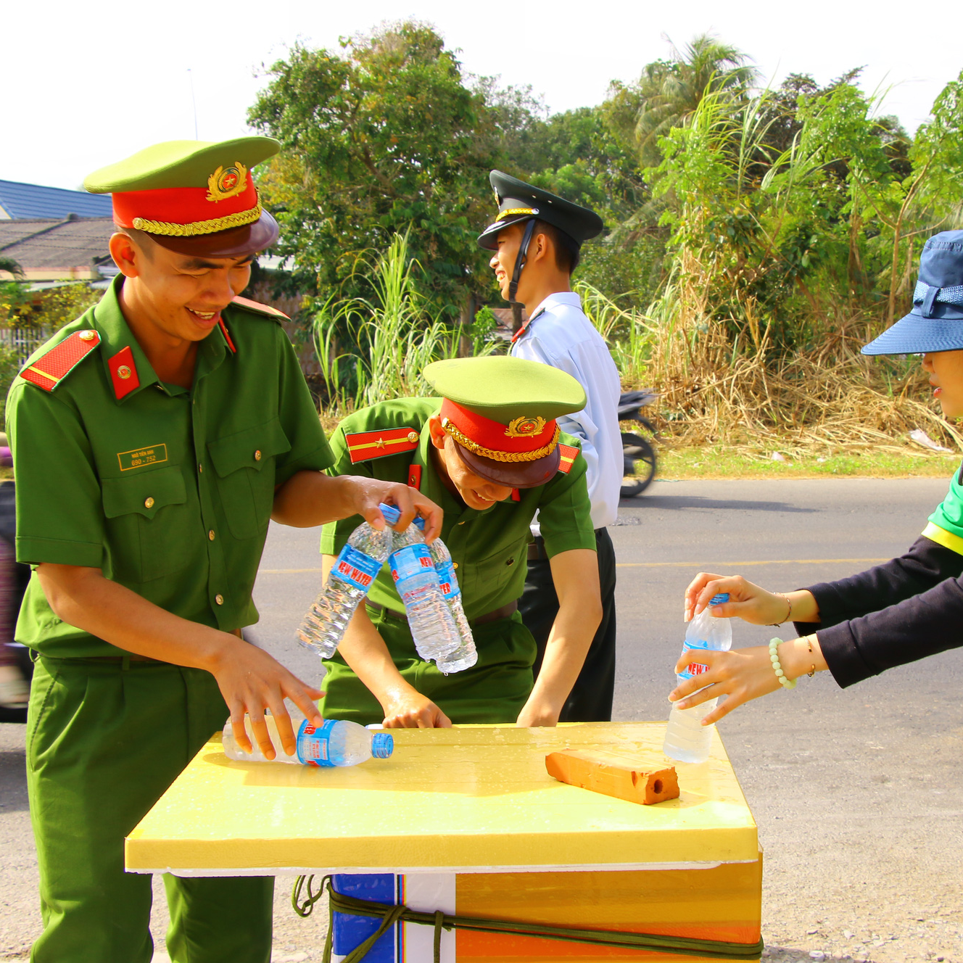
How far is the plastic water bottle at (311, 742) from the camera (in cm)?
181.3
